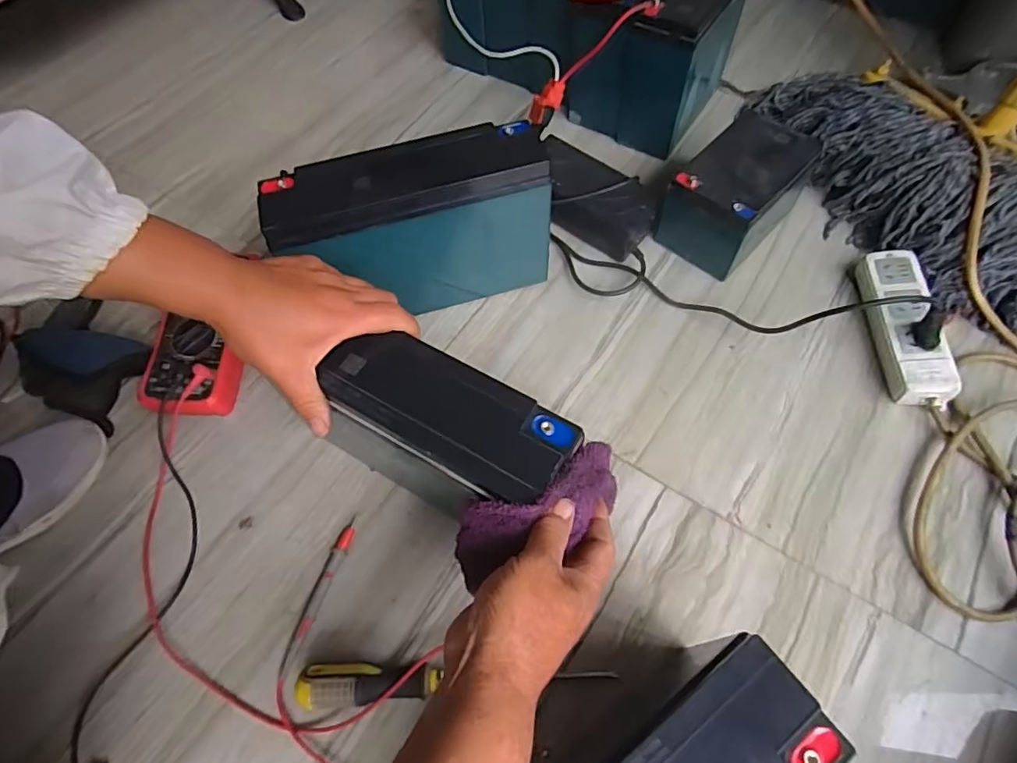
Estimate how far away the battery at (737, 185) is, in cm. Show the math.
Edges: (793, 130), (675, 254)
Physical size ≈ 19.7 cm
Size in the image = sqrt((793 - 675)^2 + (254 - 130)^2) = 171 px
Focal length ≈ 560 px
Depth = focal length * physical size / size in the image = 560 * 19.7 / 171 = 64.5 cm
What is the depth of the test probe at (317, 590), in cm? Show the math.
Edges: (355, 517), (279, 674)
Physical size ≈ 15.4 cm
Size in the image = sqrt((355 - 279)^2 + (674 - 517)^2) = 174 px
Depth = focal length * physical size / size in the image = 560 * 15.4 / 174 = 49.6 cm
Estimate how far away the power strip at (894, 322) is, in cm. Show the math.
Edges: (878, 251), (931, 404)
Physical size ≈ 17.0 cm
Size in the image = sqrt((931 - 878)^2 + (404 - 251)^2) = 162 px
Depth = focal length * physical size / size in the image = 560 * 17.0 / 162 = 58.8 cm
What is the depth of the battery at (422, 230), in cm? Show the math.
Edges: (266, 246), (551, 180)
Physical size ≈ 30.5 cm
Size in the image = sqrt((551 - 266)^2 + (246 - 180)^2) = 293 px
Depth = focal length * physical size / size in the image = 560 * 30.5 / 293 = 58.3 cm
